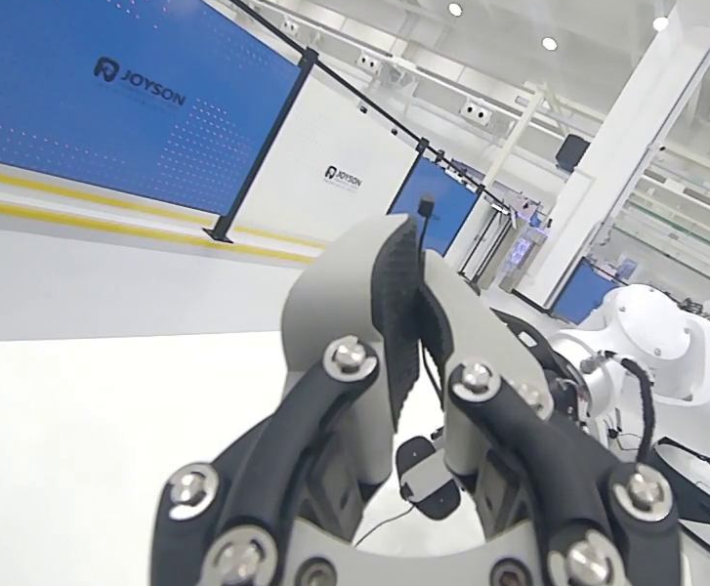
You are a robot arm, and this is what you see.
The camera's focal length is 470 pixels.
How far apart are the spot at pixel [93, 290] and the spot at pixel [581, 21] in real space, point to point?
5.02 metres
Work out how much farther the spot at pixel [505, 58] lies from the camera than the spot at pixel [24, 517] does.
4.72 metres
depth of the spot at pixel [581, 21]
4.34 metres
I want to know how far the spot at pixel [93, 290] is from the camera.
1.67 metres
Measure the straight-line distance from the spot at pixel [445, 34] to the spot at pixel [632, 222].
3.08 metres
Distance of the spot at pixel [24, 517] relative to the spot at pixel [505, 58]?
5.83 metres
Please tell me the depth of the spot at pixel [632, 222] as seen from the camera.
4.79 metres
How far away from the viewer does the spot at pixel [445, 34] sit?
5.23 metres
